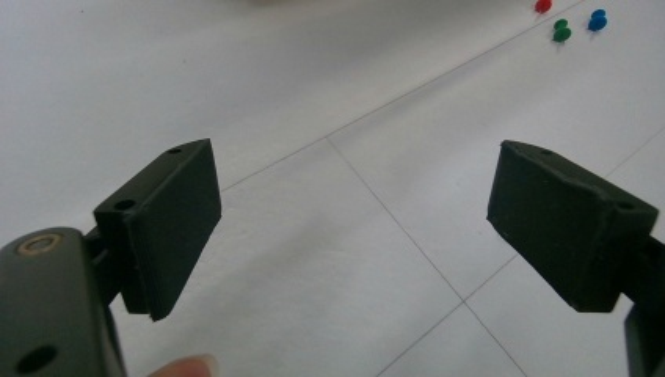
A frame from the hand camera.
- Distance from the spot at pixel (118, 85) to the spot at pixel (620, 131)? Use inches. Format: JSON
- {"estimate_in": 10}
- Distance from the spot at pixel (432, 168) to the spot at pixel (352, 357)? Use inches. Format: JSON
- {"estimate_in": 3}
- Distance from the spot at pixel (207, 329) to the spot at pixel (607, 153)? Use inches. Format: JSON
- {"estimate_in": 8}
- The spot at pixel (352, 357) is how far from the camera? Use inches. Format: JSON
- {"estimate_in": 5}
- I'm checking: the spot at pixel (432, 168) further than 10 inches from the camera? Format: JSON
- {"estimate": false}
